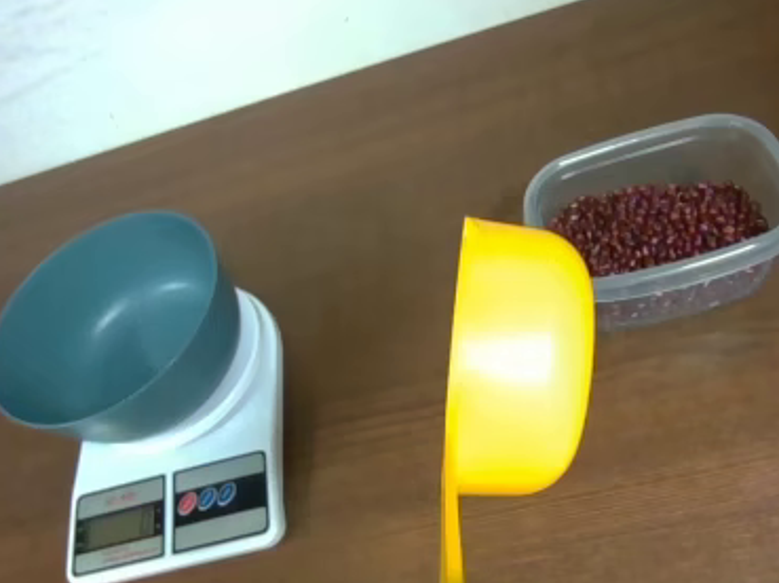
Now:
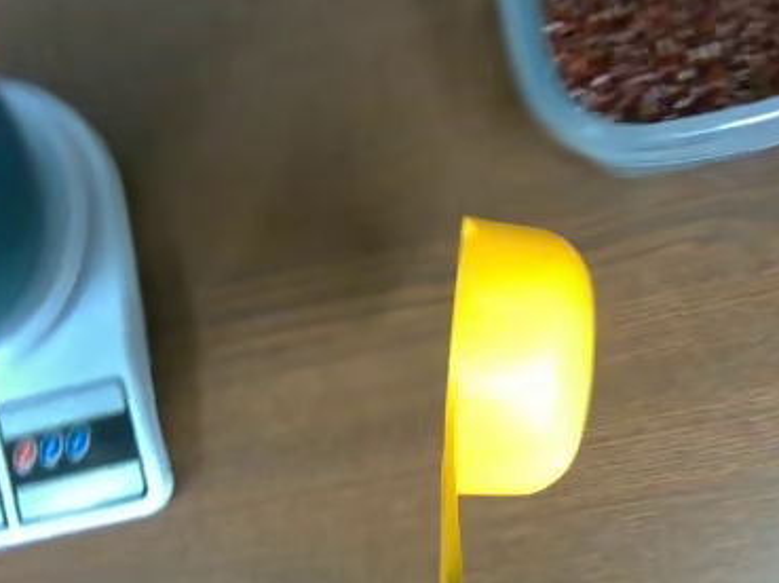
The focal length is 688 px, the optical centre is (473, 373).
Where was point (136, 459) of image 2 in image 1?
[264, 506]
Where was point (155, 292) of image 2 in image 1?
[291, 407]
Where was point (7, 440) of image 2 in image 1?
[177, 493]
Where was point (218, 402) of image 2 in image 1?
[325, 475]
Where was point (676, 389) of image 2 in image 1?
[642, 459]
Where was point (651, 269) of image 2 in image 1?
[623, 385]
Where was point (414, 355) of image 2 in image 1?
hidden
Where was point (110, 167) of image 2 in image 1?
[277, 330]
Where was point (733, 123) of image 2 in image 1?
[651, 276]
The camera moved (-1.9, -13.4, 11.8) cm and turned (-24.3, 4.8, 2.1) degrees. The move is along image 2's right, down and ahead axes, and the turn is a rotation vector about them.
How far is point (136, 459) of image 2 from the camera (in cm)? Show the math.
In image 1: (264, 506)
Lens distortion: small
Corrected for the turn = (264, 506) rotated by (24.3, -4.8, -2.1) degrees = (197, 218)
Shift in y = 218 - 459 = -241 px
Pixels from centre = 218 - 373 = -155 px
Depth = (focal length * move down - pixels from centre * move ahead) / shift = (688 * (-13.4) - (-155) * 11.8) / (-241) = (-9219.2 - (-1829)) / (-241) = -7390.2 / (-241) = 30.7 cm
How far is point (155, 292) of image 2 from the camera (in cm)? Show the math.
In image 1: (291, 407)
Lens distortion: small
Corrected for the turn = (291, 407) rotated by (24.3, -4.8, -2.1) degrees = (207, 108)
Shift in y = 108 - 292 = -184 px
Pixels from centre = 108 - 373 = -265 px
Depth = (focal length * move down - pixels from centre * move ahead) / shift = (688 * (-13.4) - (-265) * 11.8) / (-184) = (-9219.2 - (-3127)) / (-184) = -6092.2 / (-184) = 33.1 cm
